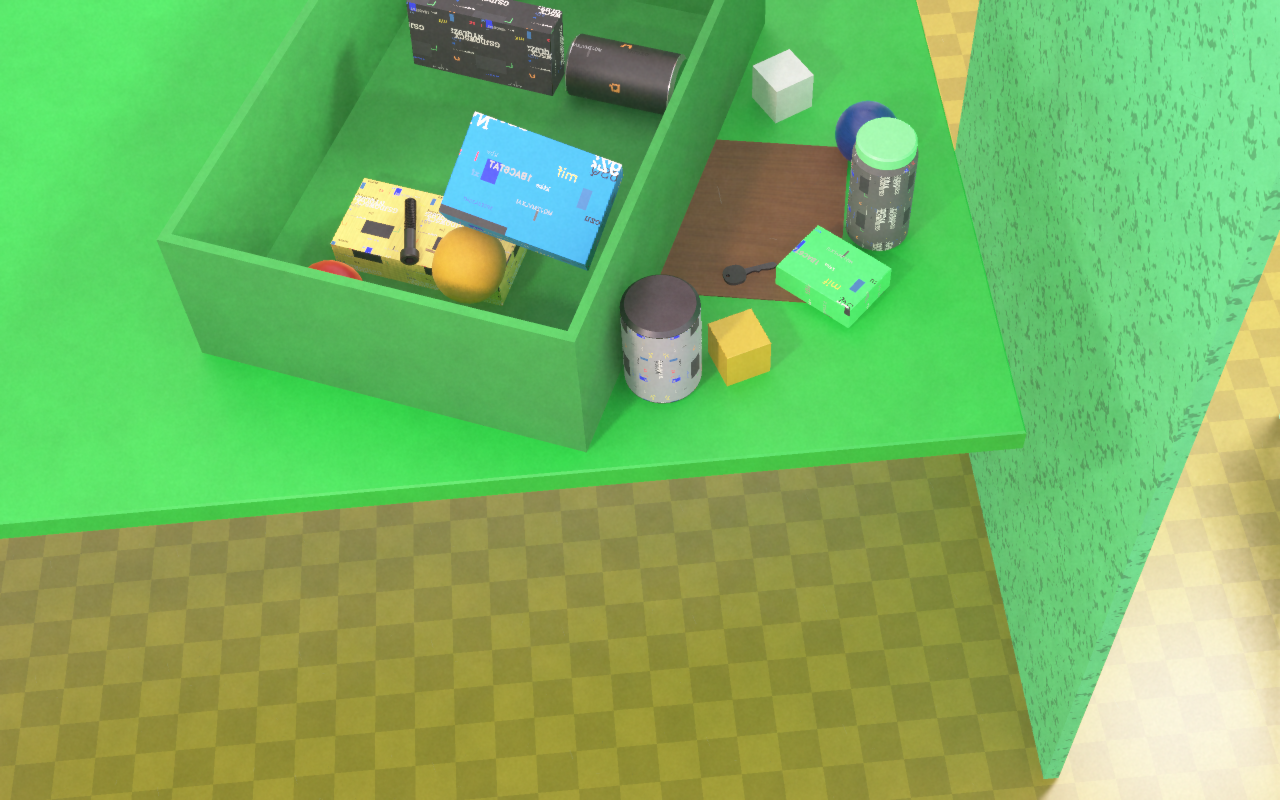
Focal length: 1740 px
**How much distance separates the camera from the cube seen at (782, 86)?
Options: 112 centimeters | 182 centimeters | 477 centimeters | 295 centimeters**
182 centimeters

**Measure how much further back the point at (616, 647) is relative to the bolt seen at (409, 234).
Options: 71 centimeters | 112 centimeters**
71 centimeters

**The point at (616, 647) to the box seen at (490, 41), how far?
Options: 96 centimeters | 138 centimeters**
96 centimeters

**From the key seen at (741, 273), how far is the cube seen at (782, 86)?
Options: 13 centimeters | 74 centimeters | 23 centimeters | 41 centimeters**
23 centimeters

